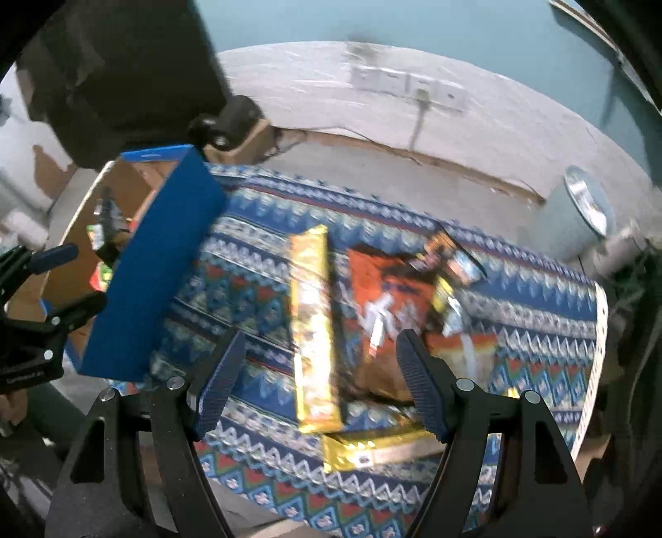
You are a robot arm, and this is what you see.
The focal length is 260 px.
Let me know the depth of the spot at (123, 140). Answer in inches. 20.4 inches
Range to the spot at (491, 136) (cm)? 58.4 centimetres
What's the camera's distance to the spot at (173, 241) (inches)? 11.2 inches
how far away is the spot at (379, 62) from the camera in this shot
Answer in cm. 53.7 centimetres
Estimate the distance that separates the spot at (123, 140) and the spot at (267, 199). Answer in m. 0.617 metres
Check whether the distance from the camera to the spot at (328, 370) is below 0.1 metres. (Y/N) N
